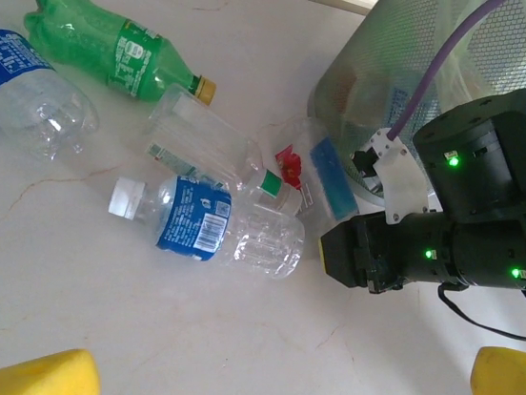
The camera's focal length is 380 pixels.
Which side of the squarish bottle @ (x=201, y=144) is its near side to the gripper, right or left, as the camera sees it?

Right.

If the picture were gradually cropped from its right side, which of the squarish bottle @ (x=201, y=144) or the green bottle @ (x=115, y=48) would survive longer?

The green bottle.

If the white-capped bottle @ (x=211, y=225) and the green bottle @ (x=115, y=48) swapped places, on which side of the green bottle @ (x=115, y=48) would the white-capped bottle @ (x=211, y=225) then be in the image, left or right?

Left.

